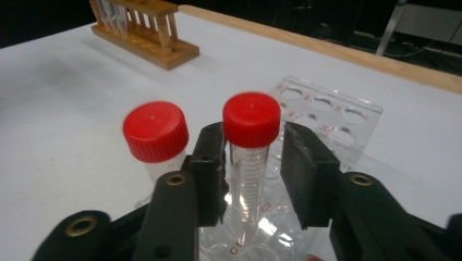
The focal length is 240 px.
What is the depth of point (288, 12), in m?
1.46
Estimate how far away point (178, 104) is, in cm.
29.3
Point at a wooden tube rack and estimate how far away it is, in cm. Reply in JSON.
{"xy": [152, 40], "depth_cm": 40.5}
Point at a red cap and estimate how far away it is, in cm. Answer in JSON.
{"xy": [156, 135], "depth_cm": 7.4}
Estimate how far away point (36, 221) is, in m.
0.19
